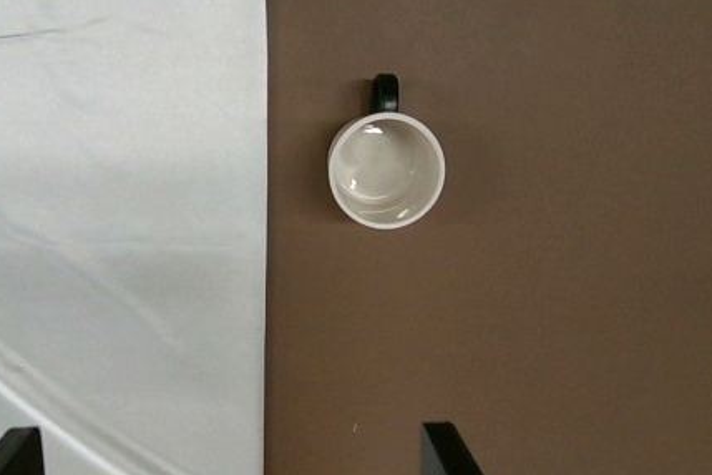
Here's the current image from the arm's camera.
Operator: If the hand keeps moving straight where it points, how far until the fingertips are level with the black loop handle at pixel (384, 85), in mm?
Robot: 399 mm
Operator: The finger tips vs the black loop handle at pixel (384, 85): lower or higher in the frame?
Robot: lower
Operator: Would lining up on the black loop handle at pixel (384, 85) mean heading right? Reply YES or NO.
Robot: YES
